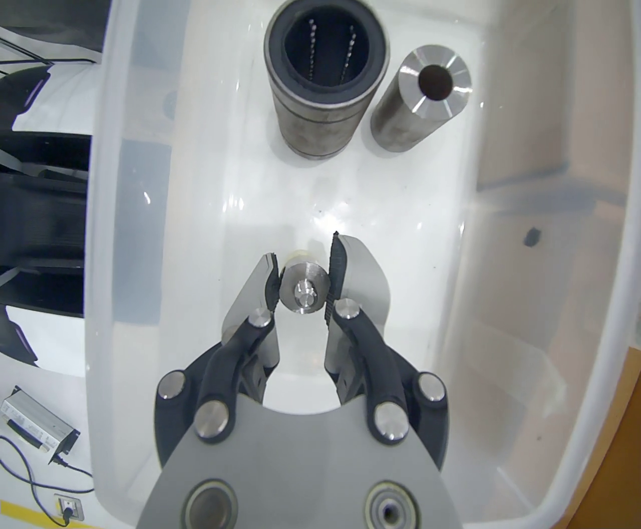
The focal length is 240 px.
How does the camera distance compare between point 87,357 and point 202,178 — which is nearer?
point 87,357

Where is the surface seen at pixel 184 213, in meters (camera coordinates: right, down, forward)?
(-0.089, -0.029, 0.164)

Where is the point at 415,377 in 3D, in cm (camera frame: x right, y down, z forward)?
(3.2, 3.8, 7.2)

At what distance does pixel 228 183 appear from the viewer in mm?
163

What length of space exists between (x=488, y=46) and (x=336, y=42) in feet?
0.432

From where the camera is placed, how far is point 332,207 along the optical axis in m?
0.168

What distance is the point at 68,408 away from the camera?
0.685 m

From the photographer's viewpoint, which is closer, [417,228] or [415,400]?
[415,400]

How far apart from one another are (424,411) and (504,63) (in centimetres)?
20.8

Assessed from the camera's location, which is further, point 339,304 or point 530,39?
point 530,39

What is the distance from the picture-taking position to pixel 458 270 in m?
0.172

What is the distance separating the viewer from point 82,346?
40.7cm

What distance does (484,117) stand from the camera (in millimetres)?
157

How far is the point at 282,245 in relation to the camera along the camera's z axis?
16.9 centimetres

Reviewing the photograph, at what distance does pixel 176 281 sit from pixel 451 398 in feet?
0.709

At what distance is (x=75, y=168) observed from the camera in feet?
1.589

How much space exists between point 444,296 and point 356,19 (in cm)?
17.3
